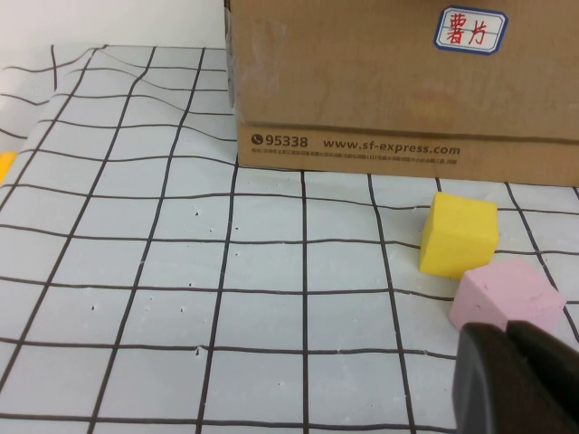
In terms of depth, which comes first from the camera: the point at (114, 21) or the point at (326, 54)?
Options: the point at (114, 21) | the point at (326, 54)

the point at (326, 54)

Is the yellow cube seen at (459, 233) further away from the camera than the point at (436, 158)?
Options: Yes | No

No

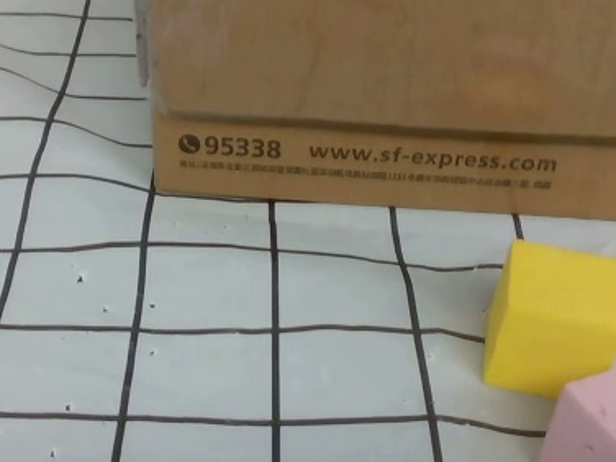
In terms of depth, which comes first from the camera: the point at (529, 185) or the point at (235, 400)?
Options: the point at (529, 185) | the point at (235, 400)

the point at (235, 400)

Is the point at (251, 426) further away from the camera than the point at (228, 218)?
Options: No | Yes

No

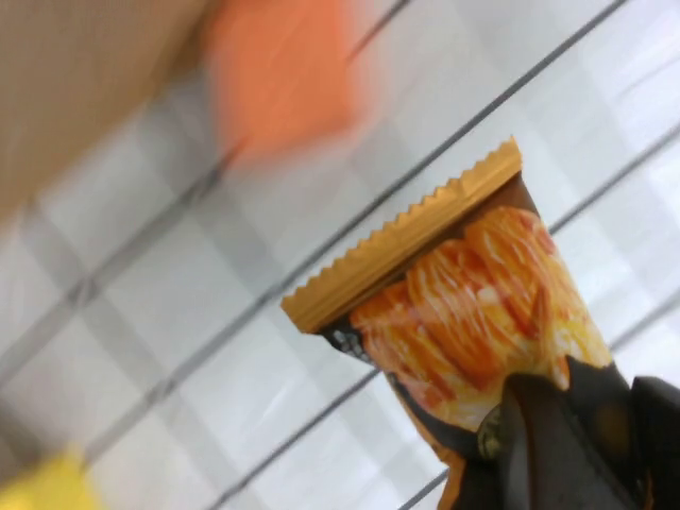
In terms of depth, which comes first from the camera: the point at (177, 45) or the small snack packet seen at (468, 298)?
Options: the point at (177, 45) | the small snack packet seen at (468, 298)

the small snack packet seen at (468, 298)

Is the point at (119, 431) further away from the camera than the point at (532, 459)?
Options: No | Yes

Yes

